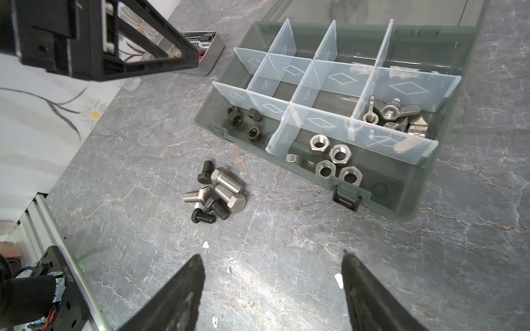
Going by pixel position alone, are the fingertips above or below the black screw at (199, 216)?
Below

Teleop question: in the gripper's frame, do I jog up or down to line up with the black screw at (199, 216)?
Down

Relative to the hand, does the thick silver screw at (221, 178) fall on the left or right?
Left

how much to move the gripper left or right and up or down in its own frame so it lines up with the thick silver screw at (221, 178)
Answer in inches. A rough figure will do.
Left 3 inches / down 2 inches

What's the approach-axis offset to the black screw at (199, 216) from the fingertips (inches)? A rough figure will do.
~6 inches

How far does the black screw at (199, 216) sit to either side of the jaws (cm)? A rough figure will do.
Left 10 centimeters

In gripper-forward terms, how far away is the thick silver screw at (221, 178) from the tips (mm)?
~173 millimeters

